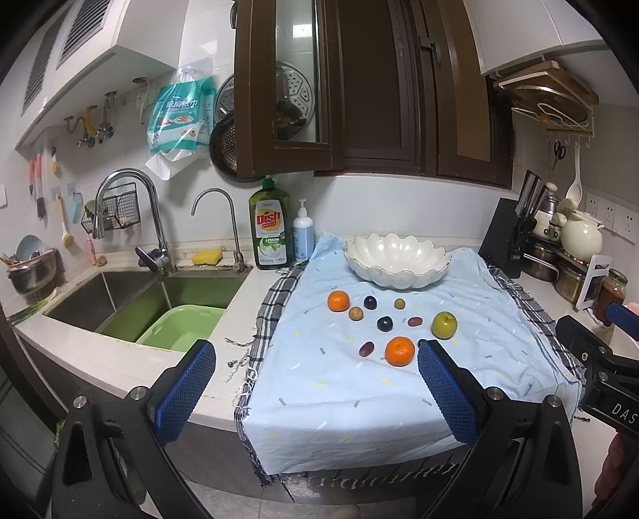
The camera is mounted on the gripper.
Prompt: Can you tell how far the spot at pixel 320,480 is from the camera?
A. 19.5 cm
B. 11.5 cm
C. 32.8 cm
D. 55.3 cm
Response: C. 32.8 cm

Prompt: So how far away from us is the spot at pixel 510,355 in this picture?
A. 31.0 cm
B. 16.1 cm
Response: A. 31.0 cm

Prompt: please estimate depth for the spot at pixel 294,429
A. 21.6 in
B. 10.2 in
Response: B. 10.2 in

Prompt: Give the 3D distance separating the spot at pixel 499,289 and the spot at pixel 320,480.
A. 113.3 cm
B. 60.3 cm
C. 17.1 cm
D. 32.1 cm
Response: B. 60.3 cm

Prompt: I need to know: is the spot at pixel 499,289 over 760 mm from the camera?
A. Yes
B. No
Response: B. No

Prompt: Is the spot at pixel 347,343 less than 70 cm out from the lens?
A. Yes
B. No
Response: A. Yes

